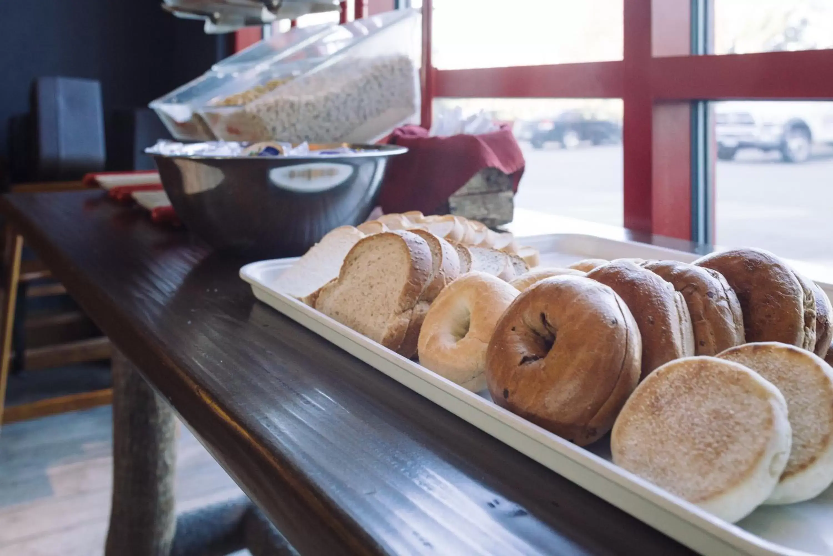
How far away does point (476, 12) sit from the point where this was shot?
219 cm

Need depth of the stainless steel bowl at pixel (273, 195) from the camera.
123 cm

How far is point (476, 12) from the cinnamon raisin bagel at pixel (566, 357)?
154 cm

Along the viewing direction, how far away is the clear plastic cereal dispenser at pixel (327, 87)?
156 cm

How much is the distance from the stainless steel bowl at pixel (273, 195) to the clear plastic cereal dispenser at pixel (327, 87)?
37 cm

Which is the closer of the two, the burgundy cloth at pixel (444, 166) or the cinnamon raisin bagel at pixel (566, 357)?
the cinnamon raisin bagel

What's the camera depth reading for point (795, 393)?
71 cm

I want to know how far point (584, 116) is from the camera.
175 cm

